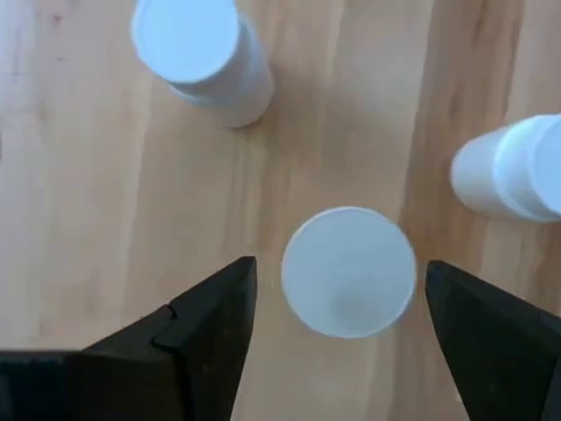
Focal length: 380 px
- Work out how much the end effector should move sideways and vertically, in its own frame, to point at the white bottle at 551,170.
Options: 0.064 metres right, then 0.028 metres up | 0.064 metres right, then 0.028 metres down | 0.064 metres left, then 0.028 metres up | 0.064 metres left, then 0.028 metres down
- 0.064 metres right, then 0.028 metres up
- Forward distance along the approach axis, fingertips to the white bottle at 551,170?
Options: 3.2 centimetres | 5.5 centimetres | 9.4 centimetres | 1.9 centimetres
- 1.9 centimetres
